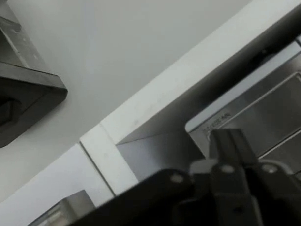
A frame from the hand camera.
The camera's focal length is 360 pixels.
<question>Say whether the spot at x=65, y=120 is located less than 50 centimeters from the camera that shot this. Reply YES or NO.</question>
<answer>NO</answer>
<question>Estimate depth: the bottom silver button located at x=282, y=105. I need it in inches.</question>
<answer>approximately 8.7 inches</answer>
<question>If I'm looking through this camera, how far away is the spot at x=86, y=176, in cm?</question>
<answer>approximately 24.7 centimeters</answer>
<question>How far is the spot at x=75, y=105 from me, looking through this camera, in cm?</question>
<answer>approximately 64.6 centimeters</answer>
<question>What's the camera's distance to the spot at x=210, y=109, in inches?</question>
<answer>approximately 9.2 inches</answer>
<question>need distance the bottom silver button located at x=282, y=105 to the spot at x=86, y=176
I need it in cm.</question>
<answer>approximately 13.6 centimeters</answer>
